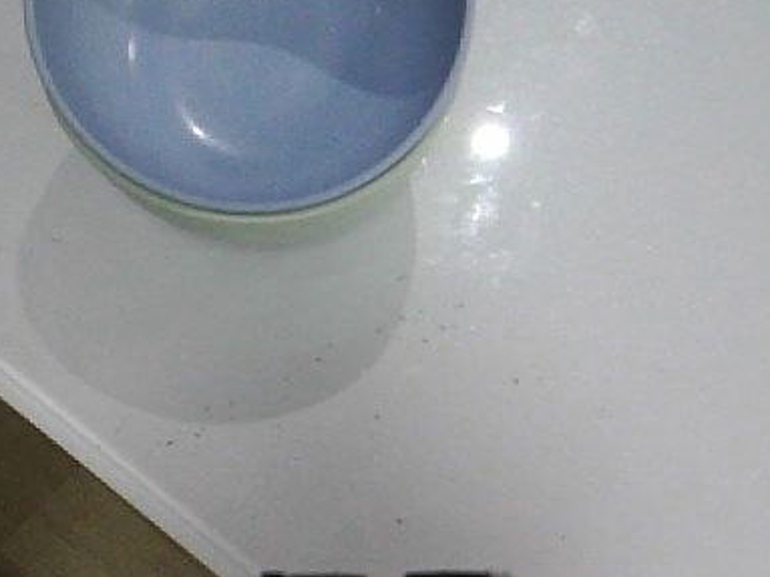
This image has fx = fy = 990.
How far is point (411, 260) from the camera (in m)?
0.358
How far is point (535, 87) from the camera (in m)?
0.382
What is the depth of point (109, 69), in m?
0.334
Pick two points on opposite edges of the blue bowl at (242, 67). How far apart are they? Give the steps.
True size ~ 12.7 cm
Opposite edges: (37, 67), (457, 67)
Apparent size = 457 - 37 = 420 px
